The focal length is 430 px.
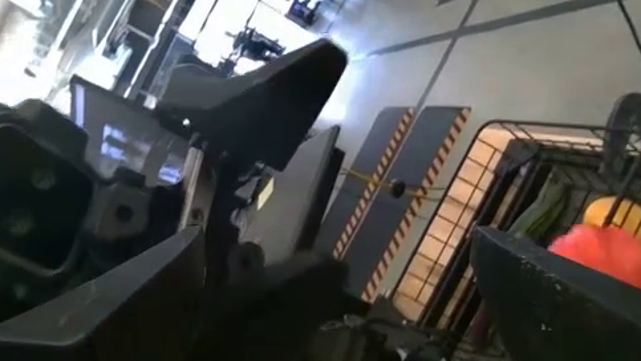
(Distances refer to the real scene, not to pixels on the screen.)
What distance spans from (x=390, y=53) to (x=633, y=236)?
333.2cm

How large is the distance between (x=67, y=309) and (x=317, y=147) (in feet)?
3.187

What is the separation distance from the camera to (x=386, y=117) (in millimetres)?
3025

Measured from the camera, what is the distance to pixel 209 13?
15.141ft

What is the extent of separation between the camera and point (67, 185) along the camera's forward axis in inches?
5.86

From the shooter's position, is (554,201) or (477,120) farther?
(477,120)

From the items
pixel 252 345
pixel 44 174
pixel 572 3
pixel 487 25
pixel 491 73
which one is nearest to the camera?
pixel 252 345

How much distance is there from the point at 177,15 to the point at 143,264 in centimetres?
501.1

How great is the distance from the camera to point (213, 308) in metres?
0.098

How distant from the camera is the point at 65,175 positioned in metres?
0.150

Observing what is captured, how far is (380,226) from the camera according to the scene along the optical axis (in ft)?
8.067

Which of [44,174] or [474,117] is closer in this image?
[44,174]

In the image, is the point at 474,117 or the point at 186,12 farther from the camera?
the point at 186,12

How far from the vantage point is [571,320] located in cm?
7.6

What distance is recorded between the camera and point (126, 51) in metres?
4.386

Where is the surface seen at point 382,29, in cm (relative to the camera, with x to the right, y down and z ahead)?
(58.0, -141.0, 401.6)

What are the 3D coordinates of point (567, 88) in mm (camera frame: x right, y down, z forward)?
(1007, -377, 1778)

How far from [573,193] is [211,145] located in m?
0.524

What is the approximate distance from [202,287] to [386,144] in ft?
9.157

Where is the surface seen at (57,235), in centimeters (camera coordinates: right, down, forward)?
(-8.8, 1.8, 14.0)

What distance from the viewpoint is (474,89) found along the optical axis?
233.3 centimetres

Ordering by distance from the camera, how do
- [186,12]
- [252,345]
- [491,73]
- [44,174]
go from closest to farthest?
1. [252,345]
2. [44,174]
3. [491,73]
4. [186,12]

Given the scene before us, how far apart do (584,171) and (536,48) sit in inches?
69.30
